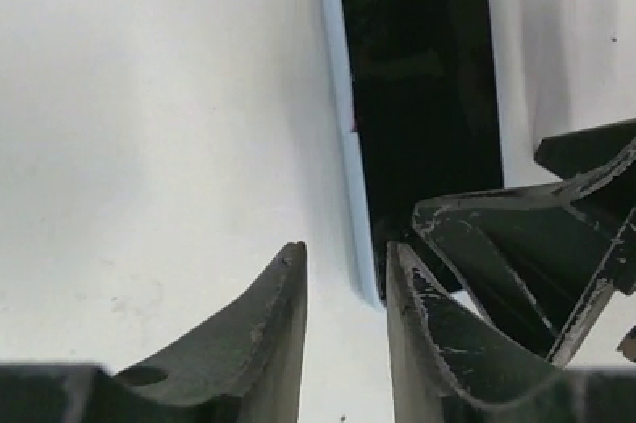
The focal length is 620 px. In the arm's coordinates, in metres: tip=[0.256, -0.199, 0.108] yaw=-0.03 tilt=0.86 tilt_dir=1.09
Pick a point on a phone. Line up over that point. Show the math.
Phone: at (404, 4)
Spot straight below the gripper: (228, 203)
Offset right in the picture ~ 0.070 m
Offset up in the picture ~ 0.076 m
Picture right, in the arm's axes = (cos(yaw), sin(yaw)) = (cos(-0.03), sin(-0.03)) = (1.000, -0.030)
Picture up, in the arm's axes = (-sin(yaw), cos(yaw)) = (0.030, 1.000)
Move = offset right * picture right + offset up * picture up = 0.070 * (1.000, -0.030) + 0.076 * (0.030, 1.000) = (0.072, 0.074) m
New position = tip + move = (0.256, -0.199) + (0.072, 0.074) = (0.328, -0.125) m
Distance to move = sqrt(0.072**2 + 0.074**2) = 0.103 m
Lined up already (within 0.02 m)? 0.103 >= 0.02, so no
